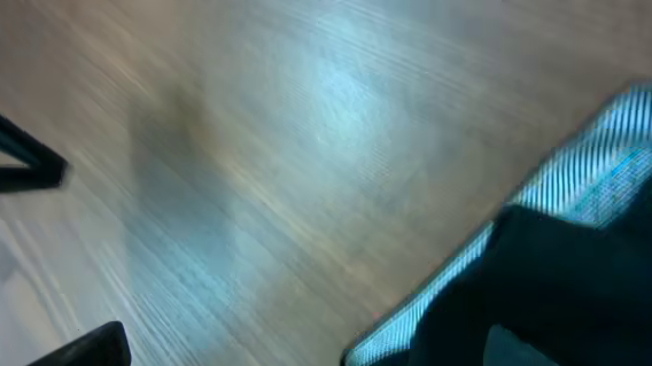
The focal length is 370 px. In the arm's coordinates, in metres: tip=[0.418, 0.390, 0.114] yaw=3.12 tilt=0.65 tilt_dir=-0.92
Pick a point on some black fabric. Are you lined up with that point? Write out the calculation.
Black fabric: at (579, 286)
Where the gripper would land, going straight down: (409, 283)
Error right in the picture: about 0.076 m
Error up in the picture: about 0.005 m
Picture right, in the arm's axes = (cos(yaw), sin(yaw)) = (cos(3.12), sin(3.12)) = (-1.000, 0.022)
Picture up, in the arm's axes = (-sin(yaw), cos(yaw)) = (-0.022, -1.000)
Move = error right * picture right + error up * picture up = 0.076 * (-1.000, 0.022) + 0.005 * (-0.022, -1.000) = (-0.076, -0.003) m
Goal = tip + move = (0.418, 0.390) + (-0.076, -0.003) = (0.342, 0.387) m
Length of the move = sqrt((-0.076)^2 + (-0.003)^2) = 0.076 m
Lined up (within 0.02 m)? 0.076 >= 0.02, so no
